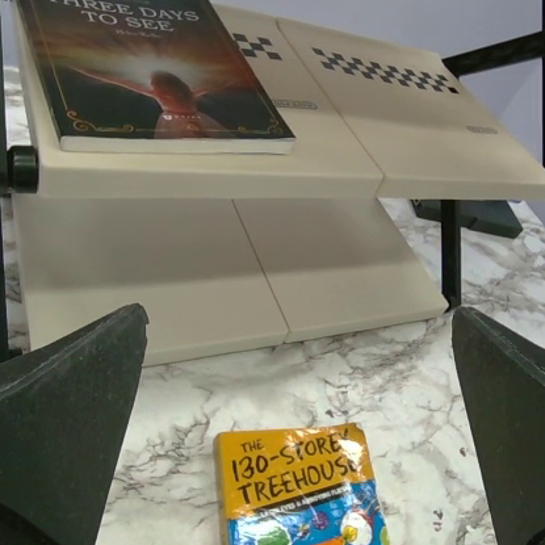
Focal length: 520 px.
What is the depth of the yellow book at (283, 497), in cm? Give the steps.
Physical size: about 13.0 cm
Edge pixels: (221, 501), (376, 492)
Apparent size = sqrt((376 - 221)^2 + (501 - 492)^2) = 155 px
Depth = focal length * physical size / apparent size = 520 * 13.0 / 155 = 43.6 cm
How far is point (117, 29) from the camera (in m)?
0.360
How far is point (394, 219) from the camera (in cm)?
77.7
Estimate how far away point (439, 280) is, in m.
0.722
